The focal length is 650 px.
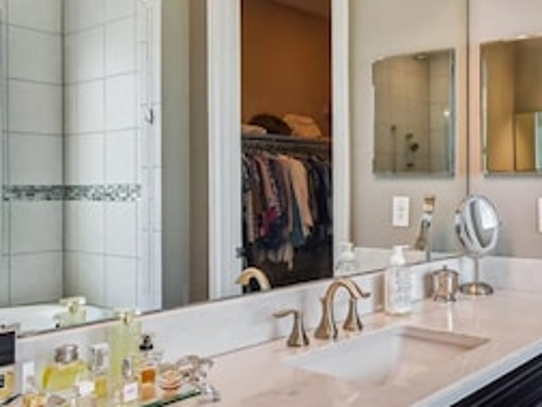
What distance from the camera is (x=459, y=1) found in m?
2.34

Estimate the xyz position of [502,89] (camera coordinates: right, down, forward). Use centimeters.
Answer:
(85, -42, 229)

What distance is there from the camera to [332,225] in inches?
76.5

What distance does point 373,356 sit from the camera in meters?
1.76

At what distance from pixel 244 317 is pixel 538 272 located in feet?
3.73

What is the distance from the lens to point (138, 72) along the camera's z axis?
1.47 metres

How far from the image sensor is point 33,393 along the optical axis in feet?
3.76

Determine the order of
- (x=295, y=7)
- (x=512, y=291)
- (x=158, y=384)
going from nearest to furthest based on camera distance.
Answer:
(x=158, y=384) → (x=295, y=7) → (x=512, y=291)

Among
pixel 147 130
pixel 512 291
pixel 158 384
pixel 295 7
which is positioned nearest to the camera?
pixel 158 384

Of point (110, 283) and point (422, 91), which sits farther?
point (422, 91)

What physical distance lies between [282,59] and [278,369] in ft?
2.76

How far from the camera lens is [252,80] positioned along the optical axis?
173 cm

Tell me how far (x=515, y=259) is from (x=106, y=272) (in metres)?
1.45

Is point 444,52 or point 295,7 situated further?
point 444,52

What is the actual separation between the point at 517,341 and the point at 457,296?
0.61 m

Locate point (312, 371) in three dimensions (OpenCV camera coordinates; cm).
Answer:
(10, 38, 153)

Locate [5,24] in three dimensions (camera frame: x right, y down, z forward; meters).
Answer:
(-0.48, -0.33, 1.28)

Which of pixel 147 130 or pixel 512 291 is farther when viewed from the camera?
pixel 512 291

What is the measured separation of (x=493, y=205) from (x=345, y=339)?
943 mm

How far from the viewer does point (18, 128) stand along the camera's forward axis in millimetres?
1296

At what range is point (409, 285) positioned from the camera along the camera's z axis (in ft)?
6.49

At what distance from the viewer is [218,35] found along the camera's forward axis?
5.35ft

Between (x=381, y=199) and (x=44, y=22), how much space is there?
3.90ft
